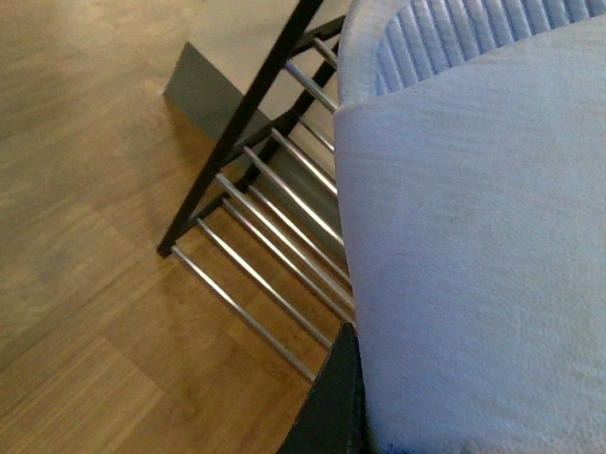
| the surface at column 146, row 193 to the surface at column 394, row 190 straight line | 0.655 meters |
| the surface at column 92, row 373 to the surface at column 40, row 277 straight line | 0.127 meters |
| the surface at column 565, row 363 to the surface at column 168, row 446 straight line | 0.541 meters |
| nearest pick (the surface at column 40, row 277, the surface at column 146, row 193) | The surface at column 40, row 277 |
